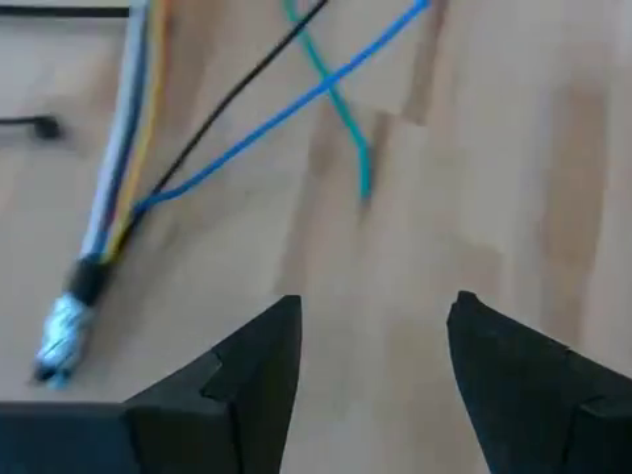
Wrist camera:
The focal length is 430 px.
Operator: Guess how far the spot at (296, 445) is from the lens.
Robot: 14.1cm
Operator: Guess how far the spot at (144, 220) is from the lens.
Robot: 14.3cm
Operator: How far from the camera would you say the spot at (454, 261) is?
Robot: 16.6cm
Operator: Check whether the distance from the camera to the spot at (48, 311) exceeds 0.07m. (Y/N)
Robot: Y
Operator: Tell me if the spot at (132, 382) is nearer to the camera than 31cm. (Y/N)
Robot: Y
